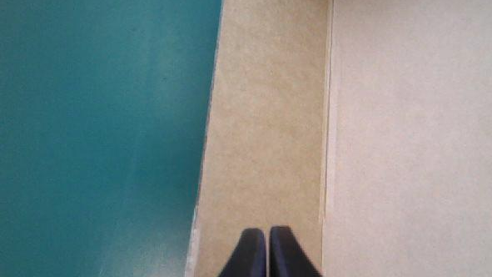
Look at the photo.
**Forward distance along the tool axis, fingertips to the teal-green cover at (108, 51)?**
8.8 inches.

**If I wanted my jaws lined up with the teal-green cover, how far would I slide sideways?**
Left by 4.7 inches.

